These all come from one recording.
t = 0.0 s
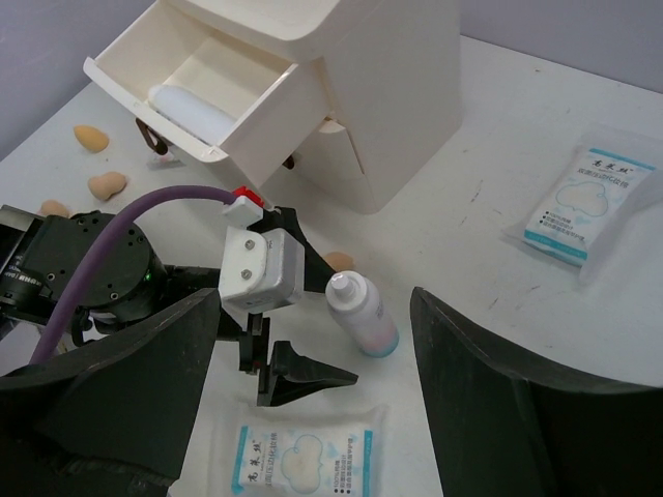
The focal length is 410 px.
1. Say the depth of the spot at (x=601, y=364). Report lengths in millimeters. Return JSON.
{"result_mm": 364}
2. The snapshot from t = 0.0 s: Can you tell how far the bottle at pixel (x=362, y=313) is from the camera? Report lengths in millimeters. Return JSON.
{"result_mm": 319}
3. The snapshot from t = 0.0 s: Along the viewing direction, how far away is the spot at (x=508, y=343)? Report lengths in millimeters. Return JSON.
{"result_mm": 95}
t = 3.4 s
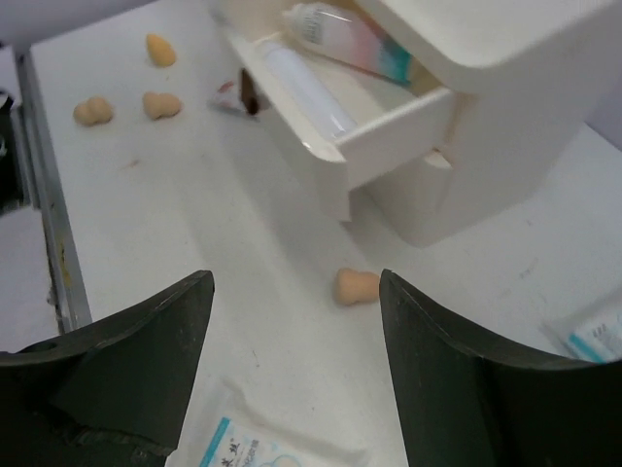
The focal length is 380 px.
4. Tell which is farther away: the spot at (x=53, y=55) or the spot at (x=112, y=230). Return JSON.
{"result": "spot at (x=53, y=55)"}
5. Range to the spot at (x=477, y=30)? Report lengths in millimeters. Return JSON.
{"result_mm": 265}
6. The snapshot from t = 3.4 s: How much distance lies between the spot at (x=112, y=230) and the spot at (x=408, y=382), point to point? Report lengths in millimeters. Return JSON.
{"result_mm": 466}
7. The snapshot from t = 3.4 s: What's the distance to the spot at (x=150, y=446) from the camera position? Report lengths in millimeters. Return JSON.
{"result_mm": 96}
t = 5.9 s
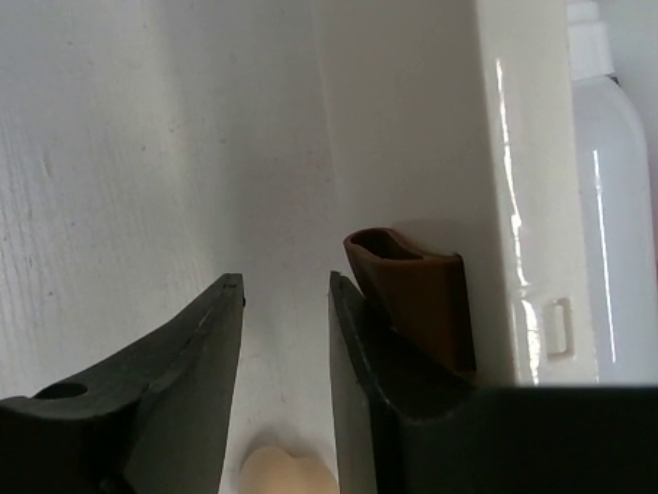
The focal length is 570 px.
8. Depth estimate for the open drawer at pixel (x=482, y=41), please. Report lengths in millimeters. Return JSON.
{"result_mm": 79}
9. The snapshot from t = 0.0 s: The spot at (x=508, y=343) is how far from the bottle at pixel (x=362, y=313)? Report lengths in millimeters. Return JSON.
{"result_mm": 226}
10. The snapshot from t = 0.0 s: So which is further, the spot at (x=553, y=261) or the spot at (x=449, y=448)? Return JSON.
{"result": "spot at (x=553, y=261)"}
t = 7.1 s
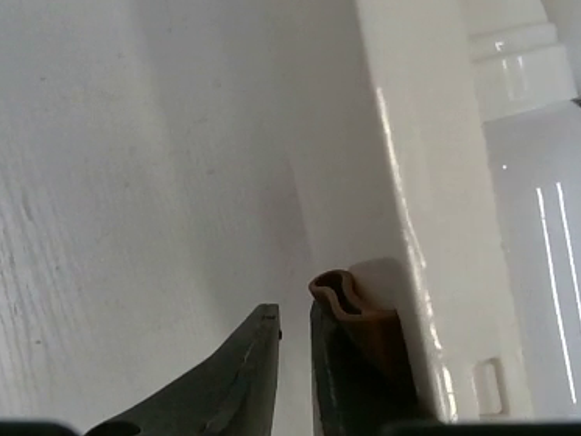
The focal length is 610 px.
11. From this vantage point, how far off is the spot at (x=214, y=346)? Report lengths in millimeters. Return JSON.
{"result_mm": 296}
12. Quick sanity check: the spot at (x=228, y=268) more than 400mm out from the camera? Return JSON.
{"result": false}
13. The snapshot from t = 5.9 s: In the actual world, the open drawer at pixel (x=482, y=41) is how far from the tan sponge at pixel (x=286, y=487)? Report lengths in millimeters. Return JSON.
{"result_mm": 262}
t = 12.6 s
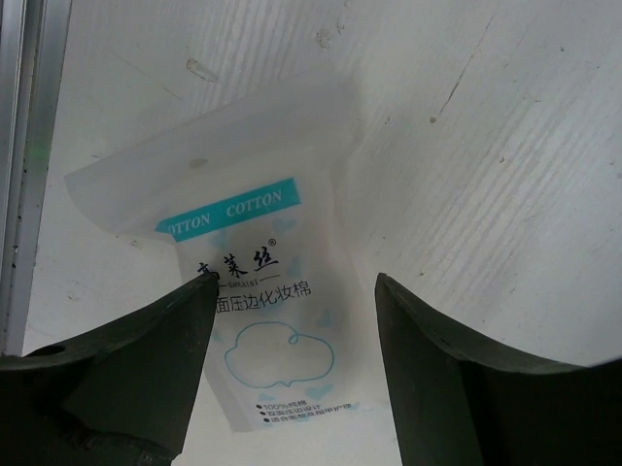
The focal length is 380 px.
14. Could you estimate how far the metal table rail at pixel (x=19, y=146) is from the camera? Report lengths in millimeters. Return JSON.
{"result_mm": 181}
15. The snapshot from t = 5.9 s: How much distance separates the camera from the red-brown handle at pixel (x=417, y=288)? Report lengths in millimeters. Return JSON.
{"result_mm": 98}
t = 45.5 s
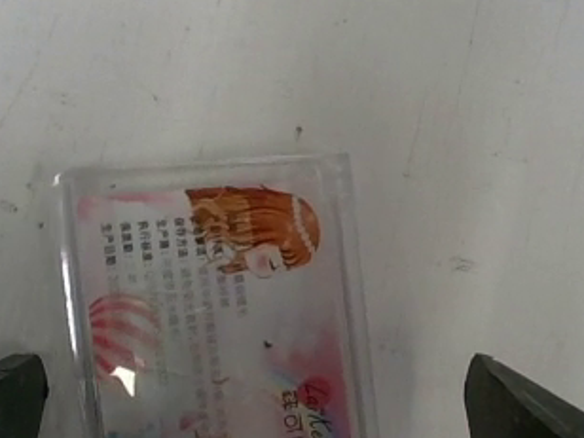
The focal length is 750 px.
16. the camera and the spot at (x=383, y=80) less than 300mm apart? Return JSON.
{"result": true}
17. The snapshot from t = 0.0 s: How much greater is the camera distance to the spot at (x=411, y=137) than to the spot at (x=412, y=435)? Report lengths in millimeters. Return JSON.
{"result_mm": 77}
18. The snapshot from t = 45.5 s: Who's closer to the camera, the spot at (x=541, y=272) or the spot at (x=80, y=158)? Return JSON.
{"result": "spot at (x=80, y=158)"}
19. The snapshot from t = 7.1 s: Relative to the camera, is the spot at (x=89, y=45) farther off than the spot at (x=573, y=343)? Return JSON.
{"result": true}
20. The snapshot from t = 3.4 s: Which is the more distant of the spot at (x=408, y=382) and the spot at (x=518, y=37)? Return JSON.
{"result": "spot at (x=518, y=37)"}
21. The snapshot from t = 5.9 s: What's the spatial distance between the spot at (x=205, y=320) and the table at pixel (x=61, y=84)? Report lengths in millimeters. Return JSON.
{"result_mm": 197}
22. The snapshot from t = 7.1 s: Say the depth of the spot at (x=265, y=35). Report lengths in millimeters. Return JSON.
{"result_mm": 288}
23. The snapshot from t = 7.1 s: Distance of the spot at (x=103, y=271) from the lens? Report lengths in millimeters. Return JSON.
{"result_mm": 283}
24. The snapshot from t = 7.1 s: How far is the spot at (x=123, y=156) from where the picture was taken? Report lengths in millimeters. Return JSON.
{"result_mm": 281}
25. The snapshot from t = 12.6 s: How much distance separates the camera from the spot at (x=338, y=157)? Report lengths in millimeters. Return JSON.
{"result_mm": 166}
